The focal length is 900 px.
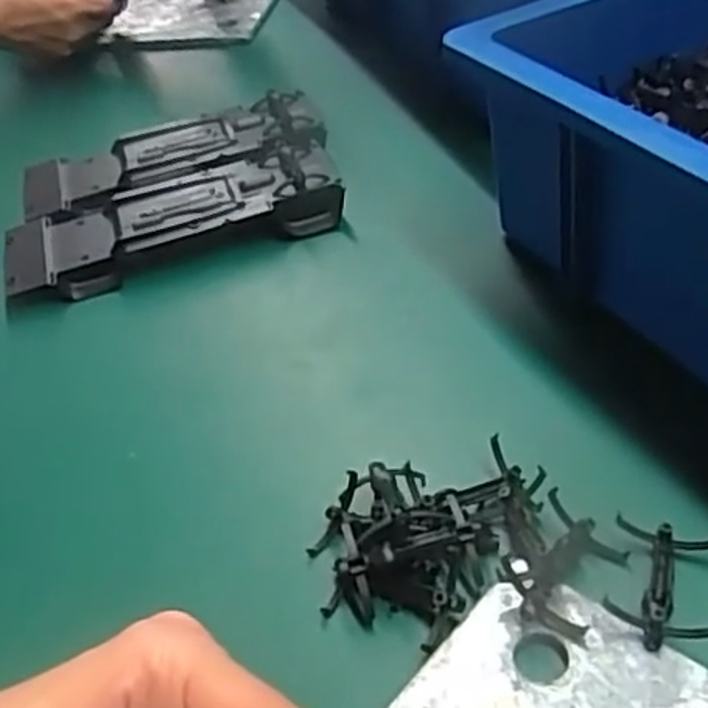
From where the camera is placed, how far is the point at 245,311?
483 mm

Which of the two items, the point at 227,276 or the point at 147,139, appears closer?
the point at 227,276

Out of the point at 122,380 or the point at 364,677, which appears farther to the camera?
the point at 122,380

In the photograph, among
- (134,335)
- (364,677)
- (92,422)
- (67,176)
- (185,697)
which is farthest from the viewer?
(67,176)

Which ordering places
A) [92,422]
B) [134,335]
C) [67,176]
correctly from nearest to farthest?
[92,422] < [134,335] < [67,176]

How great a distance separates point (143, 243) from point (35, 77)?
0.351m

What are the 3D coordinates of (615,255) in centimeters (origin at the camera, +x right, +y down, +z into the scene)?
(11.5, -4.3, 39.6)

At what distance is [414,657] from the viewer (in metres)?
0.306

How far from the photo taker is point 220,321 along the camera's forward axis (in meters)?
0.479

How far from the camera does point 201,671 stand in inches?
8.60

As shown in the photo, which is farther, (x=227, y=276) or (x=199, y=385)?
(x=227, y=276)

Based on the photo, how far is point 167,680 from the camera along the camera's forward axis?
21.7 cm

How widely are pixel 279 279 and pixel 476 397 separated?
0.510 ft

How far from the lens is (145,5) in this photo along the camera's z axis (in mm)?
839

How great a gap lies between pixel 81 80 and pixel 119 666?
651 millimetres

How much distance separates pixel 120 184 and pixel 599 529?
375 millimetres

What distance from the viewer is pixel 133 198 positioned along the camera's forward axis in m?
0.541

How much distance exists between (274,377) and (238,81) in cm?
39.4

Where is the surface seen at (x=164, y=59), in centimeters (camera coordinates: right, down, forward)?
(-16.3, -25.3, 76.7)

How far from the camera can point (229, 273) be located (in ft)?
1.665

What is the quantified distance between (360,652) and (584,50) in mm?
323

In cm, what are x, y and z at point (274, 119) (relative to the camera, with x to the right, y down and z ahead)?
(-5.3, -15.6, 59.4)

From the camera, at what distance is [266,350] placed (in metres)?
0.452
